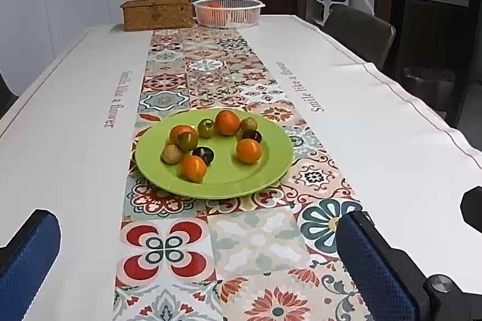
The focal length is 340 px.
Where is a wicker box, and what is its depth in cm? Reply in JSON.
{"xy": [157, 13], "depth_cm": 116.2}
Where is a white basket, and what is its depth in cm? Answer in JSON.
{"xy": [212, 11], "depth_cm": 114.4}
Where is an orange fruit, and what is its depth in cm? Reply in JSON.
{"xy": [248, 151], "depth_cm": 44.1}
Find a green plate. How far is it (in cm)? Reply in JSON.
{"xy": [227, 179], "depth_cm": 42.5}
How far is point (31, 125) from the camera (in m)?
0.587
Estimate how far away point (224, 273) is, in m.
0.302
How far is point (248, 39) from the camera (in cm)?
102.1
